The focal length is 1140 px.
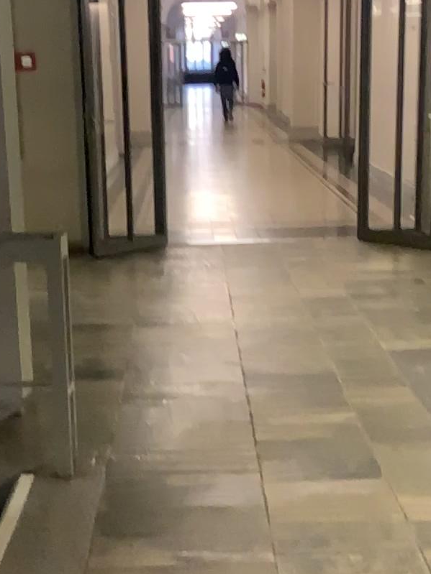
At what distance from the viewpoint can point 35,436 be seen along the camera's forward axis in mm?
4579

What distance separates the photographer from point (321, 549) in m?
3.50

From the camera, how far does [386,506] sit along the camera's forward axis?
151 inches

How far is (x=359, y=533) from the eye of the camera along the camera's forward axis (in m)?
3.62

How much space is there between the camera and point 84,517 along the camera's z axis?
12.5 ft
